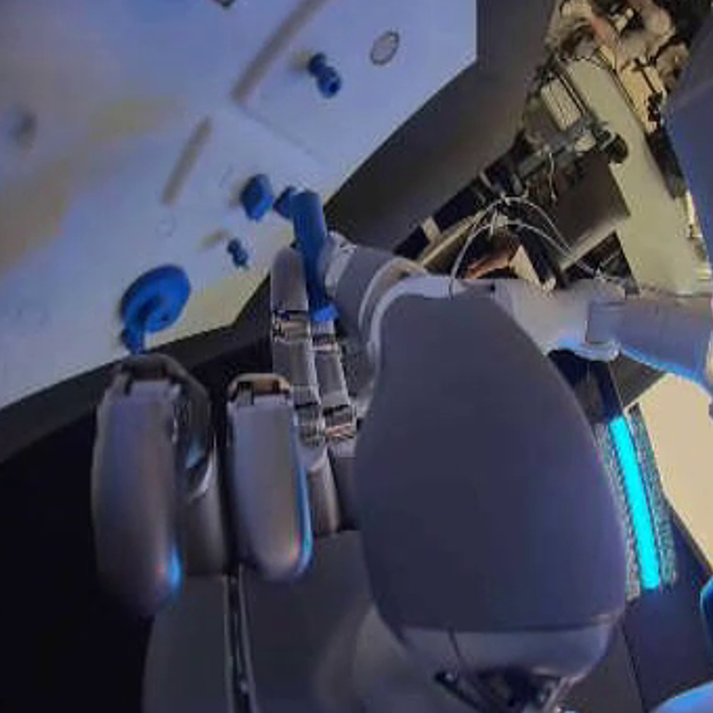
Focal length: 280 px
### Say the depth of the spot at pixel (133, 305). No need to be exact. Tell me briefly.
I'd say 7 inches.

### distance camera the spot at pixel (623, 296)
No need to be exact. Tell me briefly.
13 inches, roughly.

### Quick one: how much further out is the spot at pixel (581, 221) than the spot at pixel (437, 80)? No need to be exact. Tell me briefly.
Roughly 33 inches farther from the camera.

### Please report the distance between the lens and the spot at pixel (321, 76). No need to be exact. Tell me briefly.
Roughly 5 inches from the viewpoint.

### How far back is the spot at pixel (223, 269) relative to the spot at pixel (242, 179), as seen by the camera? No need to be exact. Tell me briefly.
It's 3 inches farther away.

